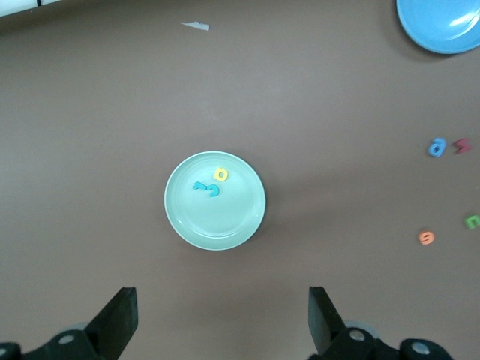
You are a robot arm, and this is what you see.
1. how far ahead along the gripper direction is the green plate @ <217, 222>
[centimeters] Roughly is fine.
42 centimeters
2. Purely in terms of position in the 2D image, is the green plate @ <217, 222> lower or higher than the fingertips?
higher
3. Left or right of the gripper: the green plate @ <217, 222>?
left
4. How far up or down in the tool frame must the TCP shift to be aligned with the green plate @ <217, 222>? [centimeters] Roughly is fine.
down by 5 centimeters
